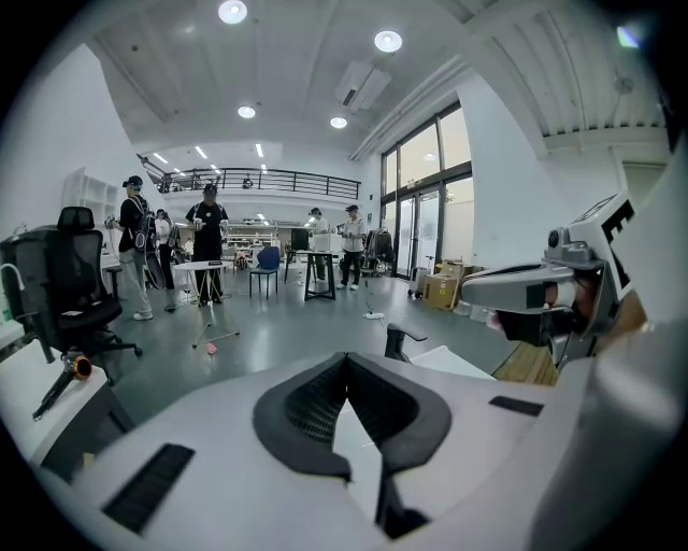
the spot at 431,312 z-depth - 2.09 m
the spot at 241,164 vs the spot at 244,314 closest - The spot at 244,314
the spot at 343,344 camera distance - 1.31 m
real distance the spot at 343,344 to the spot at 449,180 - 3.82 m
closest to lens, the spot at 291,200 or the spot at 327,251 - The spot at 327,251
